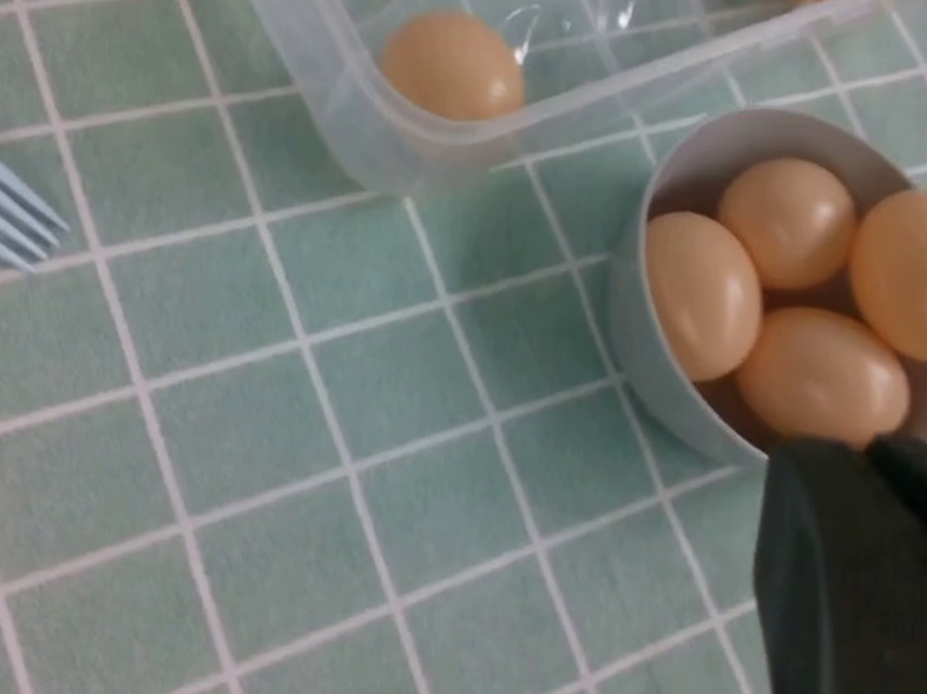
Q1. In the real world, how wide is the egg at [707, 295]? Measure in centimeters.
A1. 3.3cm

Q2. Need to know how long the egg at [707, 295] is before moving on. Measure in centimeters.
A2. 5.0cm

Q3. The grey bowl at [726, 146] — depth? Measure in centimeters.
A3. 33.5cm

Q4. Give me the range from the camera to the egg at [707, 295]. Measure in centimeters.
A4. 30.4cm

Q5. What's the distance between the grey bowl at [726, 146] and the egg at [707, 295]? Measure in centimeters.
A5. 5.8cm

